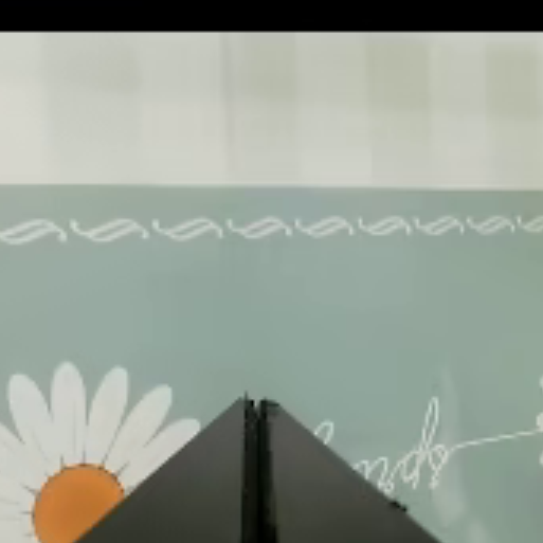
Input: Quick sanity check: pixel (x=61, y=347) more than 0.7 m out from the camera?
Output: No.
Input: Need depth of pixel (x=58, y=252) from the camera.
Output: 0.310 m.
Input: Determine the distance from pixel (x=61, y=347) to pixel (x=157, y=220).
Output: 0.067 m.
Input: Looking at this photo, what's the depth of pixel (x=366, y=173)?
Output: 0.379 m.
